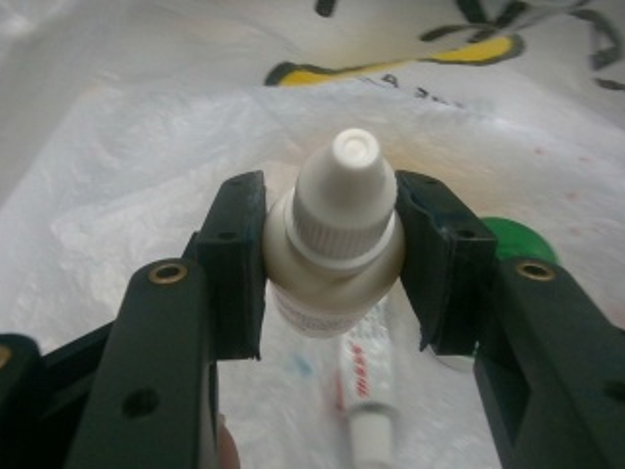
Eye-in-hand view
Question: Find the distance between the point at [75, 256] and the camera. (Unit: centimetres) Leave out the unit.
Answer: 21.6

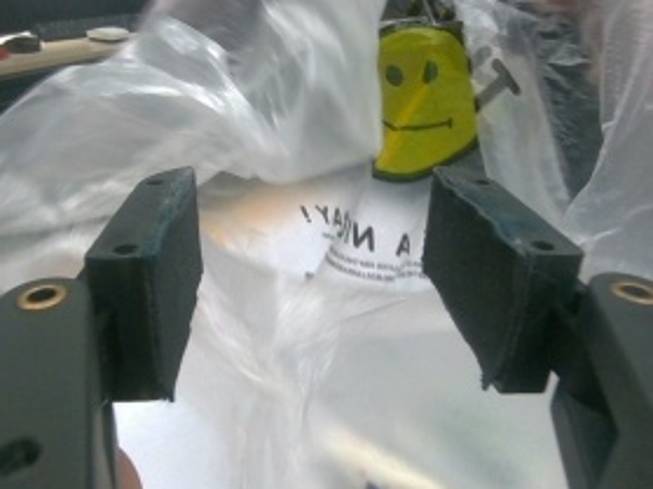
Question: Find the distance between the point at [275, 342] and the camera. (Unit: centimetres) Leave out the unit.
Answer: 39.5

